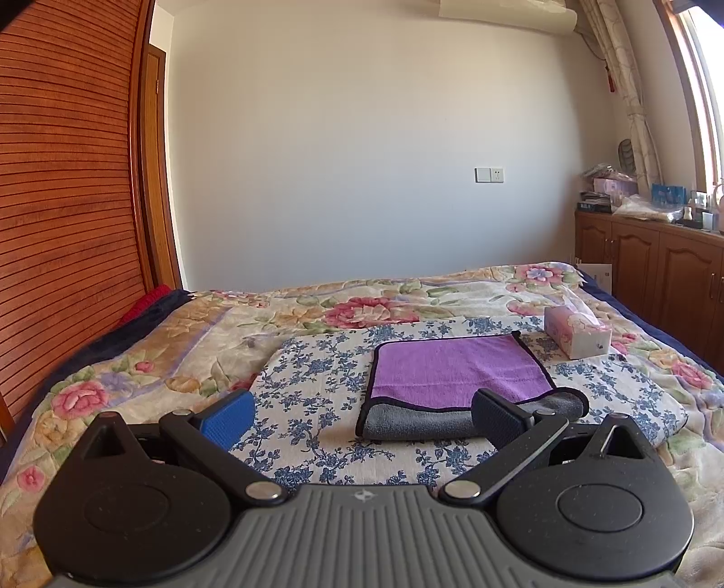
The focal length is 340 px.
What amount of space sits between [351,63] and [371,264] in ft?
4.029

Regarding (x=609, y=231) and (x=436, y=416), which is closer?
(x=436, y=416)

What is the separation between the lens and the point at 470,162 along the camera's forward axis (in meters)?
1.725

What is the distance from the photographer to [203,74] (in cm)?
154.9

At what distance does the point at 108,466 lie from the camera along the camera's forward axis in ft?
0.182

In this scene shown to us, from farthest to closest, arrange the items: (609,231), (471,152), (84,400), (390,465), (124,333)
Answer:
(471,152), (609,231), (124,333), (84,400), (390,465)

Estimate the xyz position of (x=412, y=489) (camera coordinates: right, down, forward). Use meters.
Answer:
(0.009, 0.035, 0.061)

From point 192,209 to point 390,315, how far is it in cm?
162.3

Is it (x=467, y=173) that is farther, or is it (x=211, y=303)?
(x=467, y=173)

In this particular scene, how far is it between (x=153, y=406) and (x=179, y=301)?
0.557 metres

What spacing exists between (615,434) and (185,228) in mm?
2262

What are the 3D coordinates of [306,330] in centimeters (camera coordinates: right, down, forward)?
(-15.4, 4.2, 84.6)

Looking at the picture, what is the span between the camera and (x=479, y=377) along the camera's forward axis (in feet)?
1.662

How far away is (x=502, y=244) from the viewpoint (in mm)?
1865

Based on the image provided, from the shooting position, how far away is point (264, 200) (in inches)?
71.97

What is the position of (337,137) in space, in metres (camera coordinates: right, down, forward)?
(-0.166, -0.992, 1.706)

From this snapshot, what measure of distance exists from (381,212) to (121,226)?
4.480 feet

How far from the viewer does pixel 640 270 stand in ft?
3.978

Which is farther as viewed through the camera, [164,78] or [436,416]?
[164,78]

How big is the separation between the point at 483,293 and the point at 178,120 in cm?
205.9

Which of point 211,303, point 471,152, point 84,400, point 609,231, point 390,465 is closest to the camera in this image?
point 390,465

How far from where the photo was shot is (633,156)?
140.3 centimetres

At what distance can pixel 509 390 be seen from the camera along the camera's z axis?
0.452m
